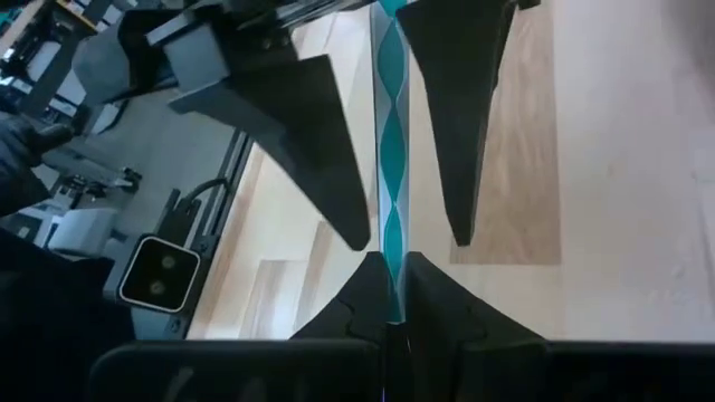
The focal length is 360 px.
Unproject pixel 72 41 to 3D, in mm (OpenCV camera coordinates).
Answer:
(-2126, -1192, 2654)

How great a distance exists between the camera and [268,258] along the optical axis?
237mm

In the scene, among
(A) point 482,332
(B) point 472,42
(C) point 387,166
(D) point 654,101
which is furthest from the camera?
(D) point 654,101

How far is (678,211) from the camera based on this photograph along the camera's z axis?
0.128 m

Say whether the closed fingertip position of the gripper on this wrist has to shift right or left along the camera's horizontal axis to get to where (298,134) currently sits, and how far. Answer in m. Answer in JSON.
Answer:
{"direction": "left", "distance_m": 0.031}

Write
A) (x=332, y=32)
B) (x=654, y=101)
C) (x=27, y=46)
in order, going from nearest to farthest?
(x=654, y=101) → (x=332, y=32) → (x=27, y=46)

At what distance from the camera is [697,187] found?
0.128m

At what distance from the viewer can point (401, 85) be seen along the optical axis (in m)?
0.105

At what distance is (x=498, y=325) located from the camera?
64 mm

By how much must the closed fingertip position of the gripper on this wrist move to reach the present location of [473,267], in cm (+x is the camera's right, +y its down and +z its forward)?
(3.9, 1.0, 5.2)

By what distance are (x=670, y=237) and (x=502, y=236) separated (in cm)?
5.7

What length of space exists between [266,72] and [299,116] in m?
0.017

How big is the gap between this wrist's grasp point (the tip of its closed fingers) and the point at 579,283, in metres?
0.078

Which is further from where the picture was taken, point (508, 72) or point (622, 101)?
point (508, 72)

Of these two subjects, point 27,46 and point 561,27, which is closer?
point 561,27

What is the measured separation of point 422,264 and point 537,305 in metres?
0.072

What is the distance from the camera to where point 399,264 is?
0.338ft

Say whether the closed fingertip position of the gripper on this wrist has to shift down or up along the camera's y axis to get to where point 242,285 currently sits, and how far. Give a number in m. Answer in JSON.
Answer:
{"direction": "down", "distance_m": 0.036}

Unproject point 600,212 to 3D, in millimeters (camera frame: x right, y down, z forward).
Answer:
(95, 4, 142)

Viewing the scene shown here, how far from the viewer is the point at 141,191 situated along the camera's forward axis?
2253 millimetres

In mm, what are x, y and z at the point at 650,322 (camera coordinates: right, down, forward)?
(97, 40, 120)

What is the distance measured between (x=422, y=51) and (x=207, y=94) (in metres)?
0.064

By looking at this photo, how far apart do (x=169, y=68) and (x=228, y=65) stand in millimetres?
26

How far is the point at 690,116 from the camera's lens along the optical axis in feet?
0.455

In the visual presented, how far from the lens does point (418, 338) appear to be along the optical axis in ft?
0.271

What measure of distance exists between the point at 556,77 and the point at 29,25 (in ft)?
10.575
